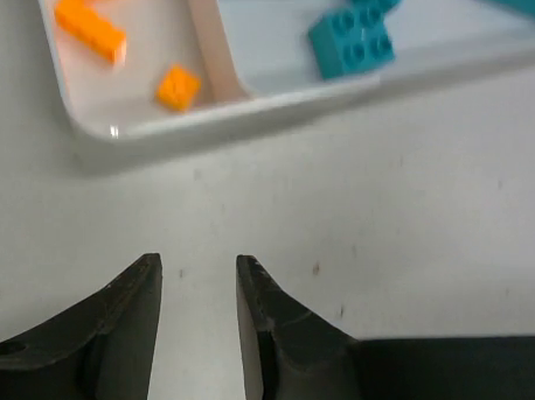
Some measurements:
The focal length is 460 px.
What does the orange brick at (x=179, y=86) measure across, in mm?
Approx. 16 mm.
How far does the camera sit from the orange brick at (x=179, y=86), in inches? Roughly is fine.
Approx. 8 in.
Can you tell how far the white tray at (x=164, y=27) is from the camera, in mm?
Approx. 220 mm.
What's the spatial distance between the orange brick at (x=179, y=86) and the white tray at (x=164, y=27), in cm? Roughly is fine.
Approx. 3 cm.
